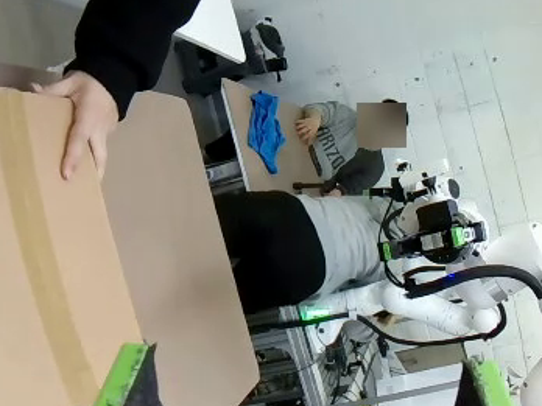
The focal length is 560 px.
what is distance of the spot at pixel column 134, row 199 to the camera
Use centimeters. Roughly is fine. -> ~85 cm
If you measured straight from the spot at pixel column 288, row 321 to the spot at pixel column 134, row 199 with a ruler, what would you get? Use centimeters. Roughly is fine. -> ~109 cm
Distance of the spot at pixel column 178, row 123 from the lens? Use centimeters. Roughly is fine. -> ~107 cm
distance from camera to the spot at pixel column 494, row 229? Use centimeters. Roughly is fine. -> ~311 cm
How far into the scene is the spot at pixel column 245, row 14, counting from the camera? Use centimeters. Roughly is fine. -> ~333 cm
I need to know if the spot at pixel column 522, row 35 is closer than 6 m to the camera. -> yes
